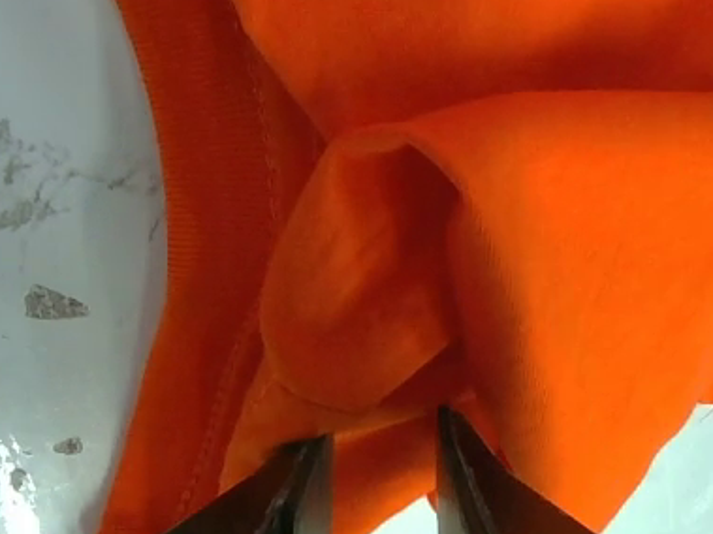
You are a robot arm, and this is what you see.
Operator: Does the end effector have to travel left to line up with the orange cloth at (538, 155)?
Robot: no
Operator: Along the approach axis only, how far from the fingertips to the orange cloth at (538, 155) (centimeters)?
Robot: Around 1.2 cm forward.
